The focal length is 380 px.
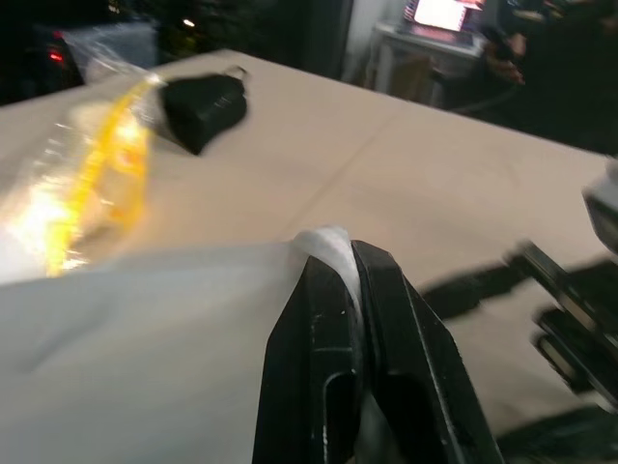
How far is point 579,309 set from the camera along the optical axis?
159 mm

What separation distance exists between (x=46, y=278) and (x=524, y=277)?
0.850ft

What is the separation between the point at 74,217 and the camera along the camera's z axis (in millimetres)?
236

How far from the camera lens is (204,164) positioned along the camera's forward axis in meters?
0.39

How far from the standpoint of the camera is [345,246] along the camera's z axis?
8.5cm

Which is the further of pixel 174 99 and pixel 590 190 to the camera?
pixel 174 99

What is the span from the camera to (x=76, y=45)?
76.8 centimetres

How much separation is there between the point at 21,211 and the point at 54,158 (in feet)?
0.14

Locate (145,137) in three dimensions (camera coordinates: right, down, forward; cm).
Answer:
(-12.1, -7.0, 28.1)

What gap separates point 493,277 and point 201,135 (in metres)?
0.32

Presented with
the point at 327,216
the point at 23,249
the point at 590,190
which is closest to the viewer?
the point at 590,190

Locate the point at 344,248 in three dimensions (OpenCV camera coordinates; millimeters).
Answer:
(8, 4, 84)

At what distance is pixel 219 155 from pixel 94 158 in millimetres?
170

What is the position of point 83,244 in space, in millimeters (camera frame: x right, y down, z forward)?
(-151, 8, 253)

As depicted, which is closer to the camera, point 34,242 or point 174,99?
point 34,242

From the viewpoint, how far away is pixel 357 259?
3.20 inches

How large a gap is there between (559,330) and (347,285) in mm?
142

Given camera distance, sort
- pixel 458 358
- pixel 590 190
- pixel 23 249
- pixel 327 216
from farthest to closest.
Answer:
1. pixel 327 216
2. pixel 23 249
3. pixel 590 190
4. pixel 458 358

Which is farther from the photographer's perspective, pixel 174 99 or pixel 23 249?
pixel 174 99

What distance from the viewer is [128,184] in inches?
10.96

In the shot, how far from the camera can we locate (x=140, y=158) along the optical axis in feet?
0.92

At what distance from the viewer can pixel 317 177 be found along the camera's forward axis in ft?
1.30

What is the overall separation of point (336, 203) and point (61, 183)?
0.22 metres
